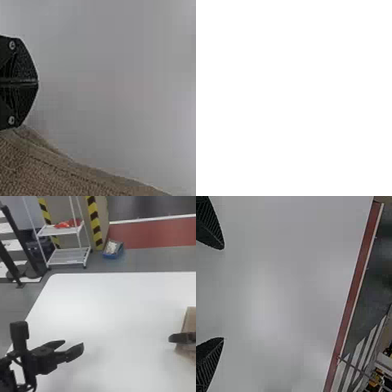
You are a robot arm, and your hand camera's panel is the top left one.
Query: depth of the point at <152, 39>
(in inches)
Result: 13.4
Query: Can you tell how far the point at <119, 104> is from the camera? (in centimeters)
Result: 27.3
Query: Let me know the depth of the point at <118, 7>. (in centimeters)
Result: 36.0
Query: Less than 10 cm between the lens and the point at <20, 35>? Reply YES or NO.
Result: NO
